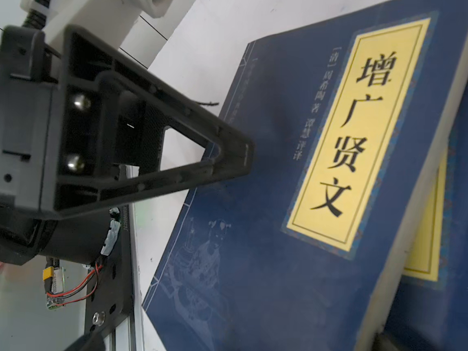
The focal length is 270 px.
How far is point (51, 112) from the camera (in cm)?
9.4
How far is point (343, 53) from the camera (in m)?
0.132
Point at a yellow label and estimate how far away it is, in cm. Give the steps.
Location: (333, 197)
Opposite edges: (317, 240), (395, 26)
Span in pixels = sqrt((395 - 317)^2 + (240 - 26)^2) = 228 px
Real span: about 9.0 cm
Depth = focal length * real span / span in pixels = 270 * 9.0 / 228 = 10.7 cm
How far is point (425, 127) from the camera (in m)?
0.096
